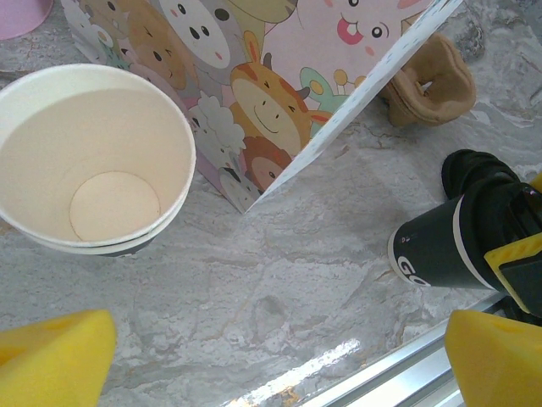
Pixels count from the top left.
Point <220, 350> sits 25.7 cm from the camera.
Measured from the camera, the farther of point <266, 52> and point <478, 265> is point <478, 265>.
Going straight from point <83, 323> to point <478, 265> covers 23.9 cm.
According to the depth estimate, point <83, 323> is 8.0 cm from the camera.
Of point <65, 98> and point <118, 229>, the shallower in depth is point <65, 98>.
